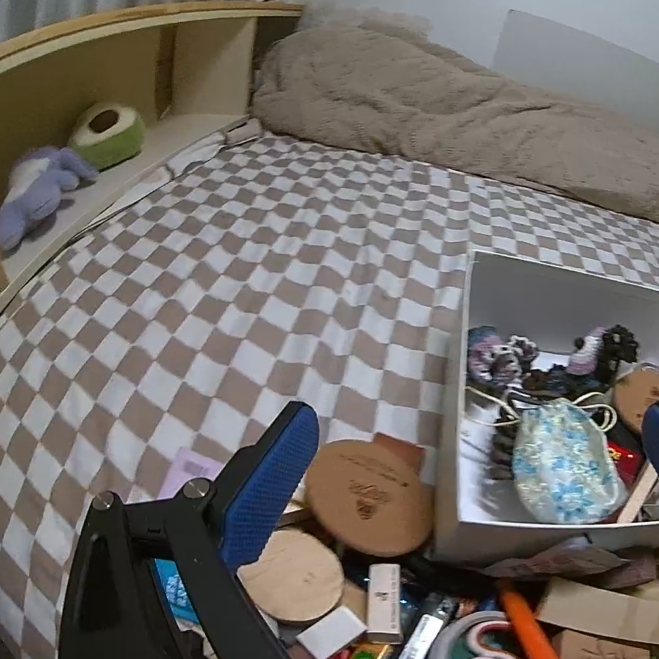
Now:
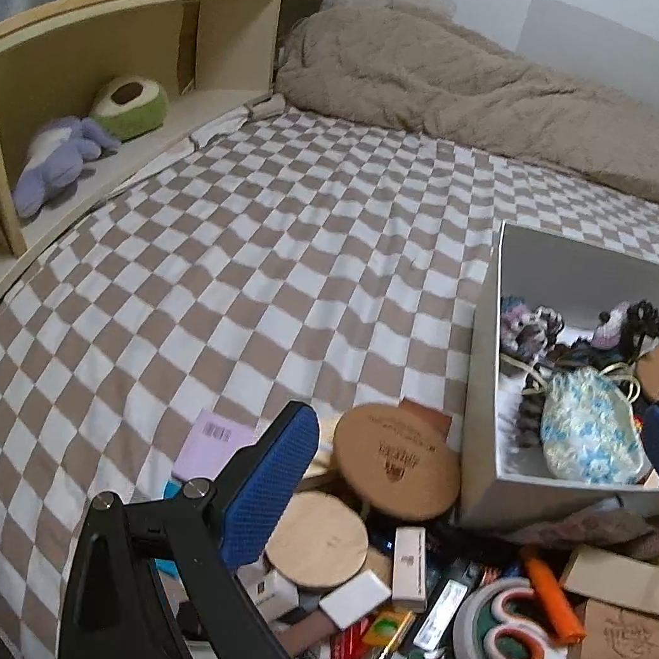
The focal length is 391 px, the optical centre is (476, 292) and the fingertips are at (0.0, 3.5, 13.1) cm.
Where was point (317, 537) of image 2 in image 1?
[293, 574]
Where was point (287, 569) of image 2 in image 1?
[264, 604]
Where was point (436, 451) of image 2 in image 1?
[409, 486]
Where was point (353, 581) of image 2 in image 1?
[329, 617]
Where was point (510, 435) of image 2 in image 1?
[485, 466]
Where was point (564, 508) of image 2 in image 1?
[534, 545]
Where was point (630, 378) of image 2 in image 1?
[606, 406]
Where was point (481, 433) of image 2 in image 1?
[449, 472]
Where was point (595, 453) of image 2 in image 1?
[567, 487]
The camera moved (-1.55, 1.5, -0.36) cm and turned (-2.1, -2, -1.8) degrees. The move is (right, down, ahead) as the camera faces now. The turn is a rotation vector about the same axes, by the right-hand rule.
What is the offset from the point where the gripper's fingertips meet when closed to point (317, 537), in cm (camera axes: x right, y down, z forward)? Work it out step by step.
Same point in image 1: (293, 574)
Lens distortion: too large to triangulate
Depth by eye ≈ 18.7 cm
Right of the camera ≈ -9.6 cm
Down from the camera ≈ 14.8 cm
Offset = (right, down, depth) - fingertips = (-9.6, 14.8, 18.7) - (0.0, 3.5, 13.1) = (-9.6, 11.3, 5.6) cm
Would closing now pinch that exact spot? no
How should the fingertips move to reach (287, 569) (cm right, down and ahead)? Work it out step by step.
Same point in image 1: (264, 604)
Lens distortion: too large to triangulate
Depth by eye ≈ 16.2 cm
Right of the camera ≈ -10.9 cm
Down from the camera ≈ 15.9 cm
Offset = (right, down, depth) - fingertips = (-10.9, 15.9, 16.2) - (0.0, 3.5, 13.1) = (-10.9, 12.4, 3.1) cm
Would closing now pinch that exact spot? no
